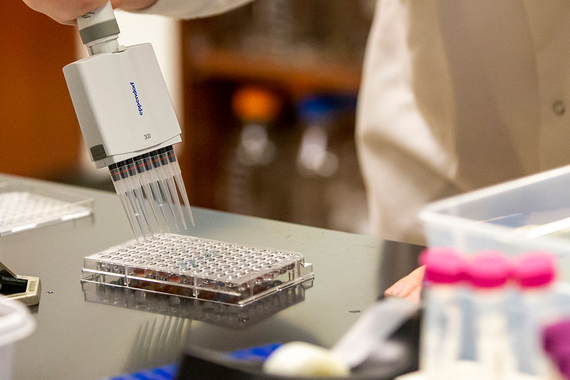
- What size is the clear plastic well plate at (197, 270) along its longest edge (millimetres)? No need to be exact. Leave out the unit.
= 142
